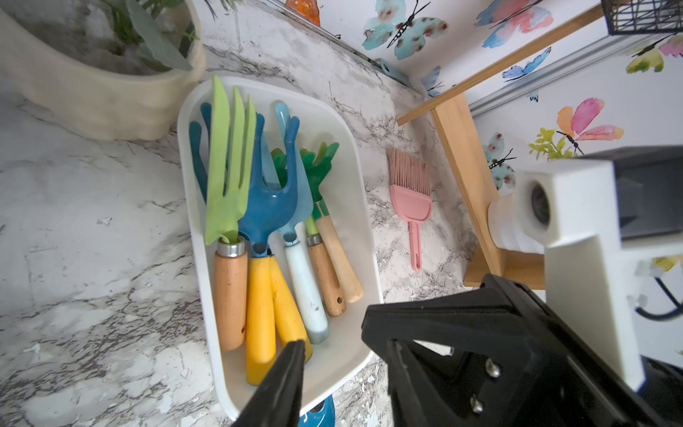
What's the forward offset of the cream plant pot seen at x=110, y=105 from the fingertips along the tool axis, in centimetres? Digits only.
8.6
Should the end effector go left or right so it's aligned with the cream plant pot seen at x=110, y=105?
left
